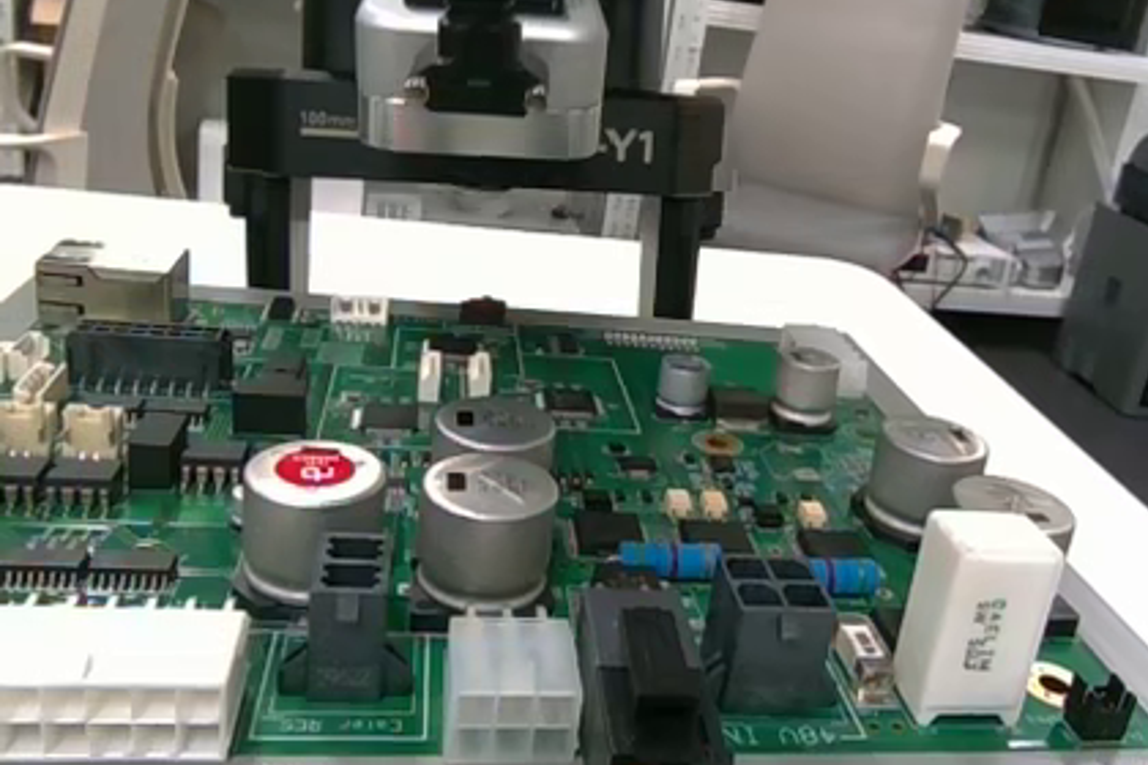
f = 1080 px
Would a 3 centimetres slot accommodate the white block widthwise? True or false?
true
